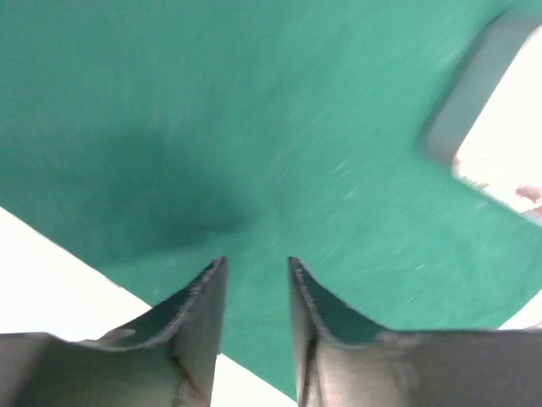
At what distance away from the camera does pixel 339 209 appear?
19.1 cm

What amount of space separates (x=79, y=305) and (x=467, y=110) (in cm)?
22.3

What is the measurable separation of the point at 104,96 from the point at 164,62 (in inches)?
0.96

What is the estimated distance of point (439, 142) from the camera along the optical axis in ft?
0.625

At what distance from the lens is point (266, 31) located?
0.421 ft

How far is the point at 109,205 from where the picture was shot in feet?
0.443

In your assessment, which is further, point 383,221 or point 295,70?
point 383,221

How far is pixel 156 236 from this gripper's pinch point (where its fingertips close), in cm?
4.8

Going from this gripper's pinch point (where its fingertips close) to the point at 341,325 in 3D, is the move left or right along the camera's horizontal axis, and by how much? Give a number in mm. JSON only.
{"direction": "right", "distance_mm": 23}

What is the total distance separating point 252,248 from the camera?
177 millimetres

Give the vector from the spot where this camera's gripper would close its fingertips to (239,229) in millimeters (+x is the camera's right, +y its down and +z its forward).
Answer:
(-11, -13, 20)

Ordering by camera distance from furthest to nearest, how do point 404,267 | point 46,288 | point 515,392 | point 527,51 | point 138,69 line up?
point 404,267, point 527,51, point 46,288, point 138,69, point 515,392

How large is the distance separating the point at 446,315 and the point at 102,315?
0.312 metres

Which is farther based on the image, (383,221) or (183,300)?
(383,221)

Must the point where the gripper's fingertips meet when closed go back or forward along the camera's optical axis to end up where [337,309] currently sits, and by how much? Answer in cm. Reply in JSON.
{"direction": "back", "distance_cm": 6.1}

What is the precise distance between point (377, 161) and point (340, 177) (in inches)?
0.98

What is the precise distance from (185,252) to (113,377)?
5.05 inches

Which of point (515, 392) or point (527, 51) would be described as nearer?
point (515, 392)

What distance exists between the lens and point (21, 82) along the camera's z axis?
0.341ft

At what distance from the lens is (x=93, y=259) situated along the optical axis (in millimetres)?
144

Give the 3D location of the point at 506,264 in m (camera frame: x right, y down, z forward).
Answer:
(0.236, 0.060, 0.334)

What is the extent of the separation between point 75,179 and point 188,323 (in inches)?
3.18

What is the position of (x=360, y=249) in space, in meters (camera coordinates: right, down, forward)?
(0.055, 0.029, 0.217)

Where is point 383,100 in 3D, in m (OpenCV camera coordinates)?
(0.055, -0.054, 0.168)

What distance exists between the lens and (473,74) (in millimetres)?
180

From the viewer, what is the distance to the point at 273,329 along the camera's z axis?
0.217 metres

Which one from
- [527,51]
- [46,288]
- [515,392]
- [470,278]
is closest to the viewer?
[515,392]
